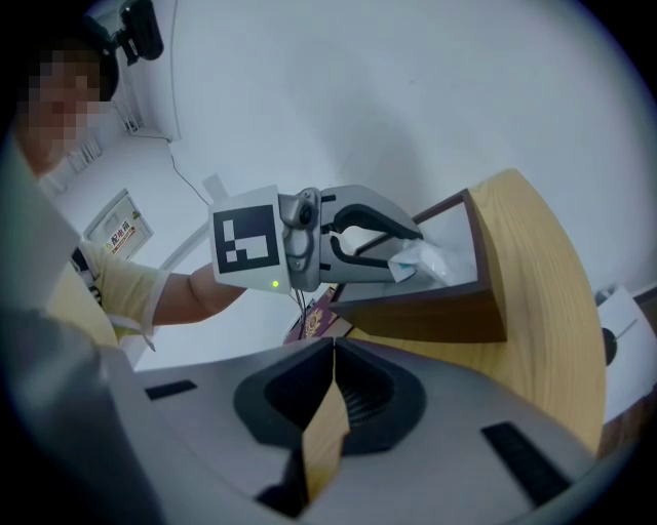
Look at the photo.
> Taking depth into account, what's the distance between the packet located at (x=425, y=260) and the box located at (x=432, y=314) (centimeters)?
around 4.6 cm
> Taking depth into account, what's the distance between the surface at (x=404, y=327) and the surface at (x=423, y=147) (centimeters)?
around 32.9 cm
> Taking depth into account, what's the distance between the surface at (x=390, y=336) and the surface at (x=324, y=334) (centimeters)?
around 13.0 cm
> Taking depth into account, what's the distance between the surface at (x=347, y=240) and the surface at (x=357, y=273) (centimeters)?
around 42.5 cm
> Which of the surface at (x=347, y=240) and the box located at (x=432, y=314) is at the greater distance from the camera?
the surface at (x=347, y=240)
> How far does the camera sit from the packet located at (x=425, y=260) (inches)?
around 4.9 in
